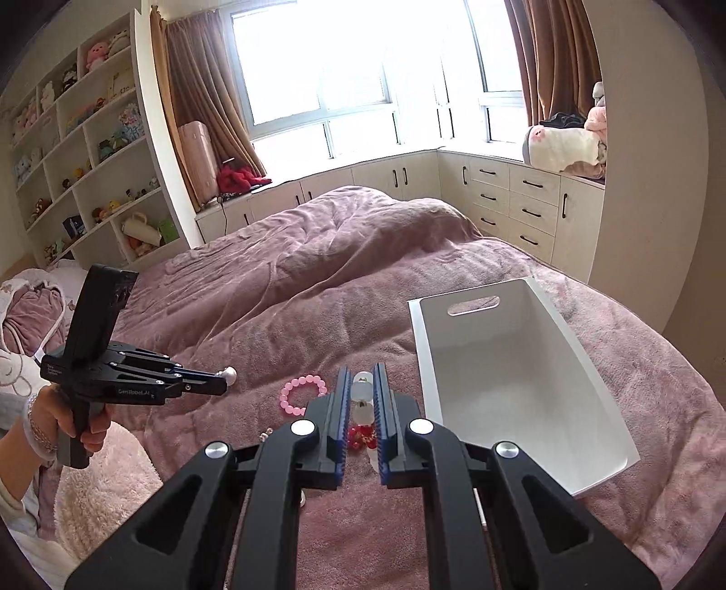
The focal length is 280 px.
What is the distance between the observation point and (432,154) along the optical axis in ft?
6.117

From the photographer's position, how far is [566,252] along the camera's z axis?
117.5cm

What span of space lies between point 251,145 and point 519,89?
2.097 m

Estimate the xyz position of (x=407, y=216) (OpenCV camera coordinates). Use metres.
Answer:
(0.114, -0.219, 0.682)

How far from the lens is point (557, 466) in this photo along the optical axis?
216 mm

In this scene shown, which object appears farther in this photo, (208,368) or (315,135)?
(315,135)

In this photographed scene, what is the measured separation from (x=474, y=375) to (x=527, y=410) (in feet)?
0.312

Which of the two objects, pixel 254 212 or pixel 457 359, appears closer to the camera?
pixel 457 359

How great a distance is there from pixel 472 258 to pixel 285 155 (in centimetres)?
207.6

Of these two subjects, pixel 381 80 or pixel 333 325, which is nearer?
pixel 333 325

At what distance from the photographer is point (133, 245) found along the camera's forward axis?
1153mm

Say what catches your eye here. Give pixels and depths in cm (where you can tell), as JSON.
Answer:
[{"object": "white bead bracelet", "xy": [362, 396]}, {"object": "box", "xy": [585, 377], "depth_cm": 20.4}, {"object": "fluffy pale throw", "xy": [109, 481]}]

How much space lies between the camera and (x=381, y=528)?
22.0 centimetres

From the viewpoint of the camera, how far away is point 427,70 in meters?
2.009

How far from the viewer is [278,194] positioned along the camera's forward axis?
163.9cm

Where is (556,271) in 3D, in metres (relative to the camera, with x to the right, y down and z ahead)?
(0.413, -0.066, 0.490)

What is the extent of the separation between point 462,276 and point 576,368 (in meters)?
0.321

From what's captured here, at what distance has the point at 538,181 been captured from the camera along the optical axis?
1156mm
